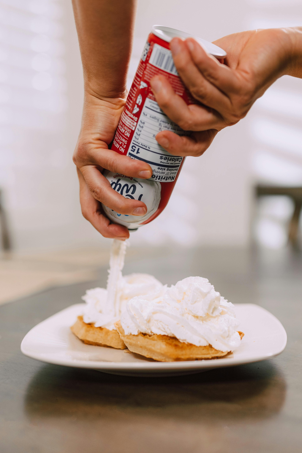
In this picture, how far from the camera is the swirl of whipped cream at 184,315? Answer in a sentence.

The swirl of whipped cream at 184,315 sits 42.8 cm from the camera.

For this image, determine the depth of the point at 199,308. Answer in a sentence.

The point at 199,308 sits 42.1 cm from the camera.

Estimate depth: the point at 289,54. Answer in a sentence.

The point at 289,54 is at a depth of 44.4 cm.

